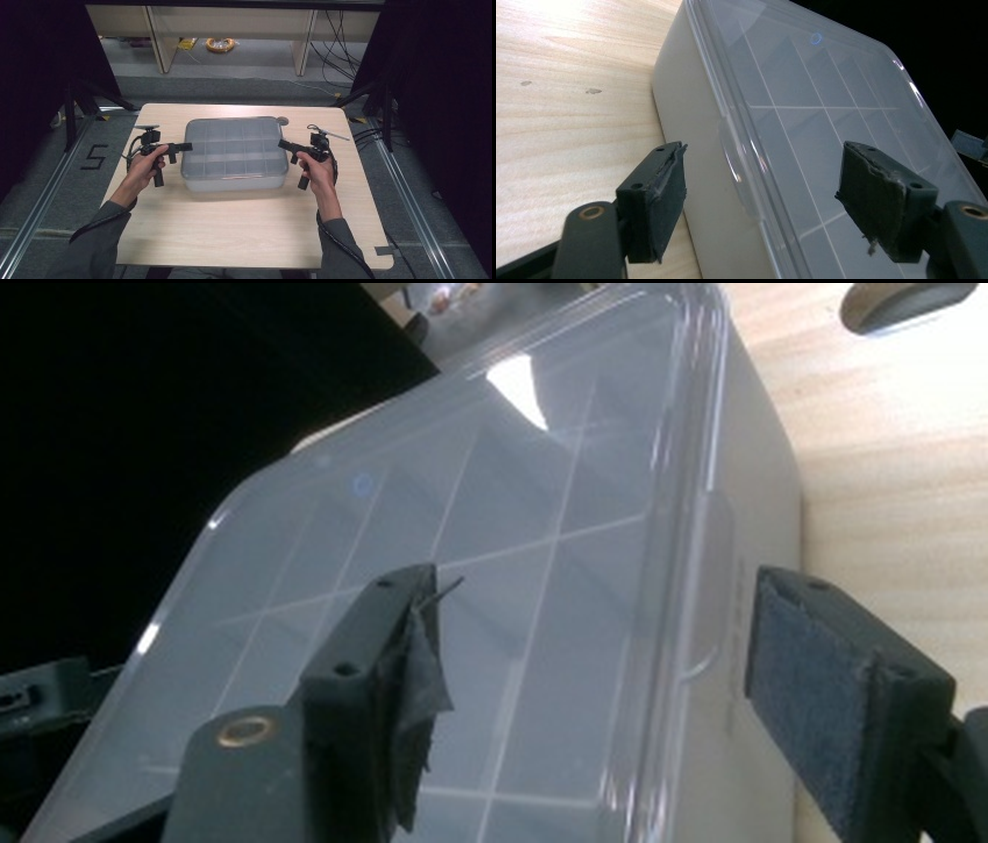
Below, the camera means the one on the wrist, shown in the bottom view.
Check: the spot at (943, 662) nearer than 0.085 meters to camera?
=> No.
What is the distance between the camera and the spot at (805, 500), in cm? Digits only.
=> 22
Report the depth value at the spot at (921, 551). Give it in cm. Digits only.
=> 18
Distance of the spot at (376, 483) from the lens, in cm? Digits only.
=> 30
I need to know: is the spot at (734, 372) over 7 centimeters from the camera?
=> Yes.
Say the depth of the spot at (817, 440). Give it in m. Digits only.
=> 0.23
